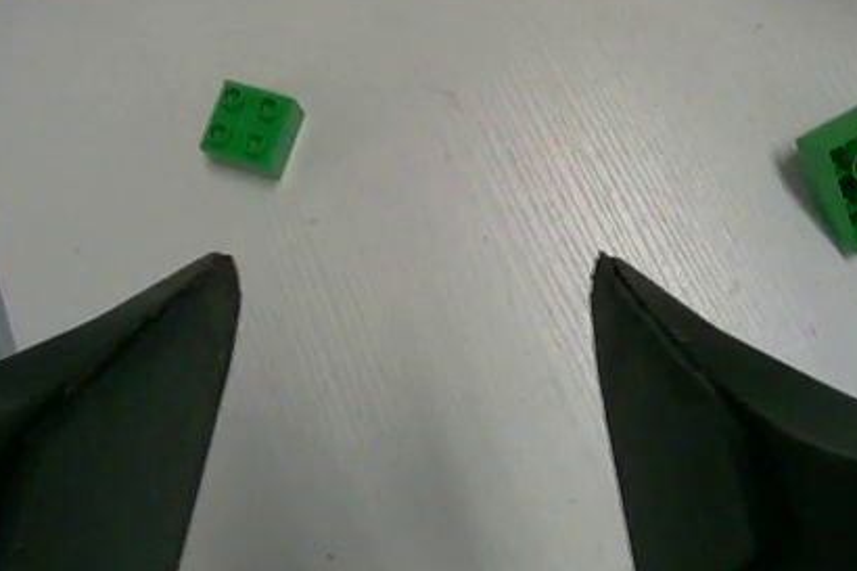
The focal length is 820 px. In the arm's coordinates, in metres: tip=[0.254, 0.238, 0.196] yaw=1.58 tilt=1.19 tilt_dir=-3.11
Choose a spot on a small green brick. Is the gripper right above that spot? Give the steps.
Small green brick: at (853, 160)
Going straight down, the gripper lands at: (456, 362)
Gap right in the picture ~ 0.149 m
Gap up in the picture ~ 0.071 m
Picture right, in the arm's axes = (cos(yaw), sin(yaw)) = (cos(1.58), sin(1.58)) = (-0.009, 1.000)
Picture up, in the arm's axes = (-sin(yaw), cos(yaw)) = (-1.000, -0.009)
Move = gap right * picture right + gap up * picture up = 0.149 * (-0.009, 1.000) + 0.071 * (-1.000, -0.009) = (-0.072, 0.148) m
New position = tip + move = (0.254, 0.238) + (-0.072, 0.148) = (0.182, 0.386) m
Distance to move = sqrt((-0.072)**2 + 0.148**2) = 0.165 m
Lined up (within 0.02 m)? 0.165 >= 0.02, so no
